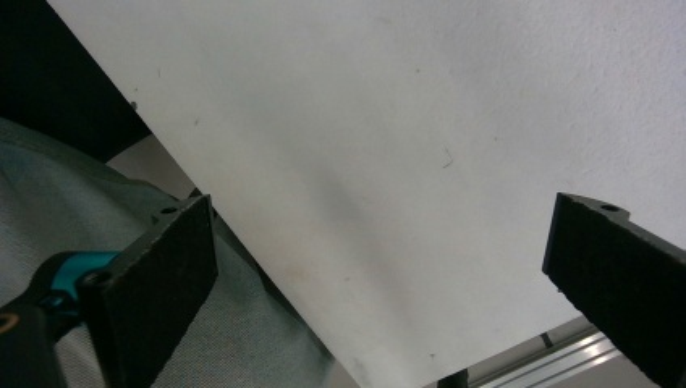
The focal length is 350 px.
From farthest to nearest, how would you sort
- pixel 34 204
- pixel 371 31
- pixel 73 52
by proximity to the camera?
pixel 73 52 → pixel 34 204 → pixel 371 31

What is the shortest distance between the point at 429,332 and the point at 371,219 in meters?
0.067

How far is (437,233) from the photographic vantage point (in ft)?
0.523

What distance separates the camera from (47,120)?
0.780 feet

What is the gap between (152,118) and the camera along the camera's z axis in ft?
0.472

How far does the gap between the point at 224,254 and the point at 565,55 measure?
0.553 feet

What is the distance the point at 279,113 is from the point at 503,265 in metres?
0.123

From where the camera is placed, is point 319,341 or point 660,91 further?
point 319,341

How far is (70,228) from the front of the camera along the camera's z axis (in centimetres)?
15.9

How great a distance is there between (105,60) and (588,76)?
0.193 metres

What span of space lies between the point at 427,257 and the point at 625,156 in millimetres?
95

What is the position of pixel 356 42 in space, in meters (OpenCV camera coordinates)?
(0.006, -0.059, 0.137)

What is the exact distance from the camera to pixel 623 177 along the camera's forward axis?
153mm

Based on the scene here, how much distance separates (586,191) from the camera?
6.08 inches

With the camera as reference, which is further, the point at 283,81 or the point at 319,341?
the point at 319,341

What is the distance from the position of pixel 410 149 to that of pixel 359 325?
0.089 m

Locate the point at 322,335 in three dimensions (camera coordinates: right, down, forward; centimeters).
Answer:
(-0.9, 7.0, 17.4)

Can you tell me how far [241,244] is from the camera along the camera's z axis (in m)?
0.169

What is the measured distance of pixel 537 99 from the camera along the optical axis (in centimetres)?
14.3

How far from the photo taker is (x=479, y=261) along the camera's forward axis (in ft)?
0.536

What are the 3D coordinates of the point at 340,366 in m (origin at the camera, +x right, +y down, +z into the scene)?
(-0.001, 0.093, 0.190)

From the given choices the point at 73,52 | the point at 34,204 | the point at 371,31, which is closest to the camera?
the point at 371,31

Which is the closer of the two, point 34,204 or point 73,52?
point 34,204
